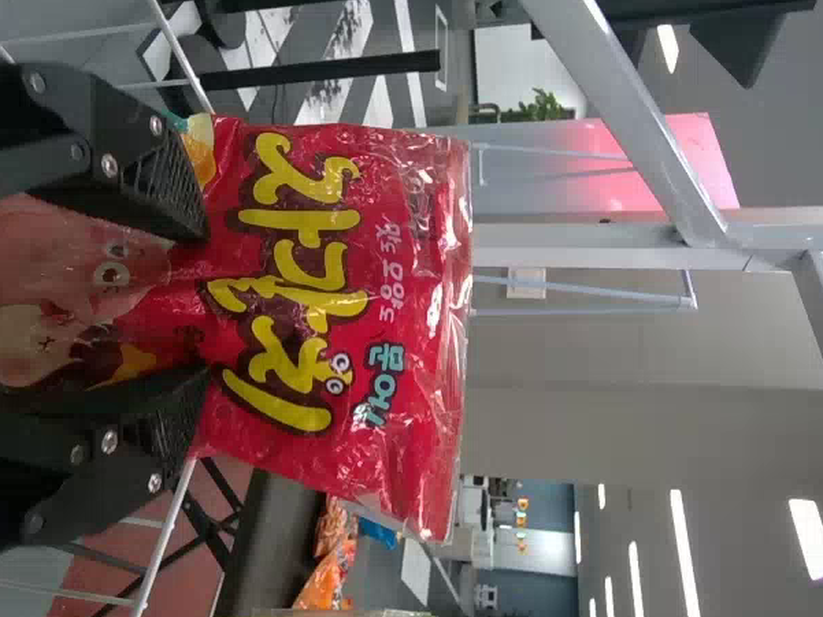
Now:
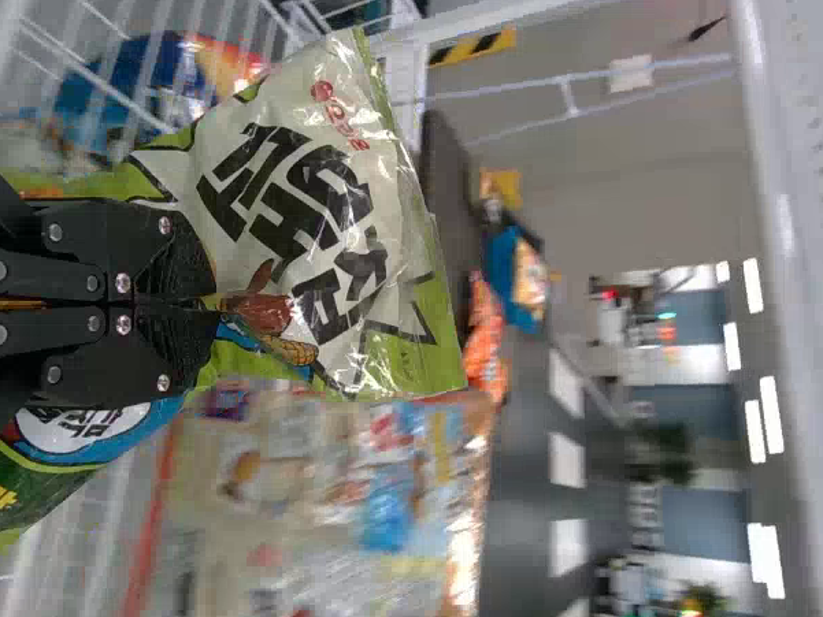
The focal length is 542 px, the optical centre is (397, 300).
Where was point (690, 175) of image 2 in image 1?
[574, 395]
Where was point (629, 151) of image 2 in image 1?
[517, 358]
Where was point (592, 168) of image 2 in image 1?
[477, 368]
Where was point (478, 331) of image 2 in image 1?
[325, 565]
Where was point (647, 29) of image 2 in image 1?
hidden
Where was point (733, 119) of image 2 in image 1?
[619, 350]
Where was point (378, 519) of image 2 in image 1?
out of view
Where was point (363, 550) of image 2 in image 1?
out of view
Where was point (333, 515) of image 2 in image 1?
out of view
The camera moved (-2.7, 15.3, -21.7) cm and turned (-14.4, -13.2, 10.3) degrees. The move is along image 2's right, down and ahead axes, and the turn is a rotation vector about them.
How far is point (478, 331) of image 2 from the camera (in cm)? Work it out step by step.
Match in image 1: (325, 565)
Lens distortion: small
Without the rotation = (325, 565) rotated by (14.4, 13.2, -10.3) degrees = (484, 410)
Parallax in y = 410 − 331 = 79 px
Pixels from centre = 410 − 300 = 110 px
Depth = (focal length × move down − pixels from centre × move ahead) / parallax = (542 × 15.3 − 110 × (-21.7)) / 79 = (8292.6 − (-2387)) / 79 = 10679.6 / 79 = 135.2 cm
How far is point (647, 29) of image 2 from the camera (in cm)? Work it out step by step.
Match in image 1: hidden, so can't triangulate
Depth ≈ 171.1 cm
